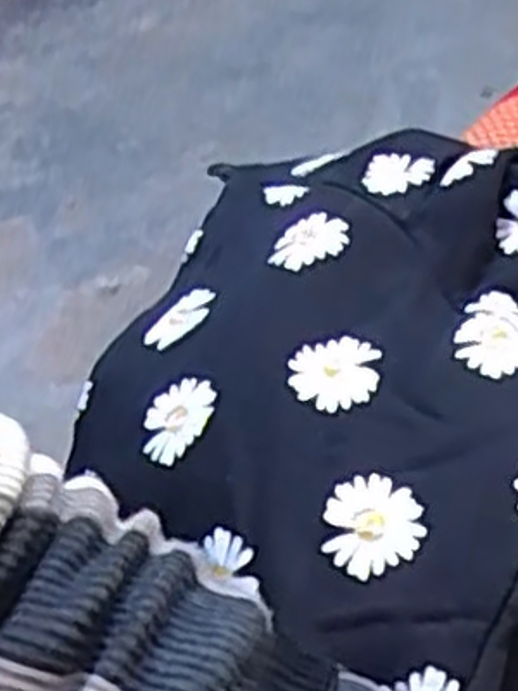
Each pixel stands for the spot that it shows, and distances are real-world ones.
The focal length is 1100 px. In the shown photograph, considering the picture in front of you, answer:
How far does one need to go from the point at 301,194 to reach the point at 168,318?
0.291 ft

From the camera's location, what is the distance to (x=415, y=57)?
1.18m

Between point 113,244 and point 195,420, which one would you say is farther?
point 113,244

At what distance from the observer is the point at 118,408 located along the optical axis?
1.500 ft

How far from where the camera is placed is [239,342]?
44.0 centimetres

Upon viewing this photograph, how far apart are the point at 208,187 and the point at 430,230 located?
59.1 cm

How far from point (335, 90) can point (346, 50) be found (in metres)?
0.06

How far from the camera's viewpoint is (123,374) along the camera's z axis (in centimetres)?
47.4

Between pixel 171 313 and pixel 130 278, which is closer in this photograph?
pixel 171 313

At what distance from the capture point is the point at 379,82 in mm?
1163

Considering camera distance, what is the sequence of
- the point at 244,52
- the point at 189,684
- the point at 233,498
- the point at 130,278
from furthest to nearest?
the point at 244,52 > the point at 130,278 > the point at 233,498 > the point at 189,684

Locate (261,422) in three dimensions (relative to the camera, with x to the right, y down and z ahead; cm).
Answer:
(0.1, 2.8, 41.4)

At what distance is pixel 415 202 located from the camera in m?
0.48

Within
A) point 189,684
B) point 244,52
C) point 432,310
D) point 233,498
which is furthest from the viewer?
point 244,52

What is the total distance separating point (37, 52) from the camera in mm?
1174

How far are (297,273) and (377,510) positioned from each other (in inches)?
4.41

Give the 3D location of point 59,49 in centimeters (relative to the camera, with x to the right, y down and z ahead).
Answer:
(-21.6, -32.1, 117.4)

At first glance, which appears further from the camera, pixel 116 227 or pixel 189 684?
pixel 116 227

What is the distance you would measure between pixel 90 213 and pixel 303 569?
72.3 cm

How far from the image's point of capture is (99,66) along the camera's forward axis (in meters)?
1.18

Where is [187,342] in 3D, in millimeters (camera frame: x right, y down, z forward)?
(-30, -1, 460)

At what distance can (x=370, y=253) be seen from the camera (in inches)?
18.01

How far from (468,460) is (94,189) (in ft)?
2.44
